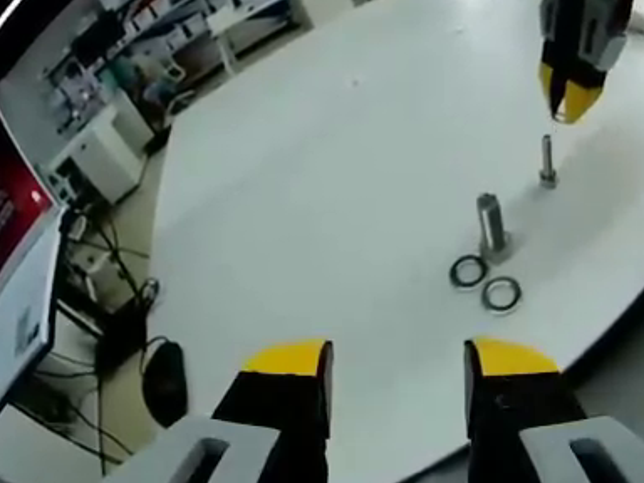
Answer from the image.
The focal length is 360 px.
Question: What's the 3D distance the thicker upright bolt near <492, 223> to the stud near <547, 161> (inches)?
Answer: 3.9 inches

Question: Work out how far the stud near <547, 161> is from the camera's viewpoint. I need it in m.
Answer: 0.283 meters

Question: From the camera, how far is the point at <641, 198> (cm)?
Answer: 23.5 centimeters

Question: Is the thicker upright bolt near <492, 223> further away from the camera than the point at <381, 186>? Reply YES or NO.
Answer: NO

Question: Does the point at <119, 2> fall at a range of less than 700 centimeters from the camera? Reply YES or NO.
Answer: YES

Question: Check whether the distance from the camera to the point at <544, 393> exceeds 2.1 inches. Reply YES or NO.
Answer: YES

